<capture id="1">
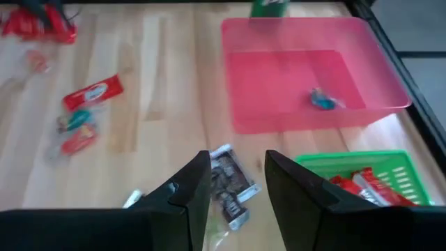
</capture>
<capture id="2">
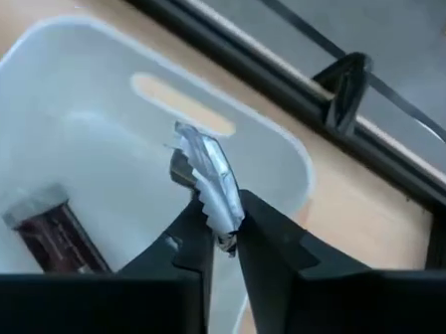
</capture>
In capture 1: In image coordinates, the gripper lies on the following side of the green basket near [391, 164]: left.
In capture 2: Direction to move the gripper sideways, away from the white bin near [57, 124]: right.
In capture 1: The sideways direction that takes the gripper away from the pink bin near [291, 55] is left.
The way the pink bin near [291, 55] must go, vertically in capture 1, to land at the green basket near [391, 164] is down.
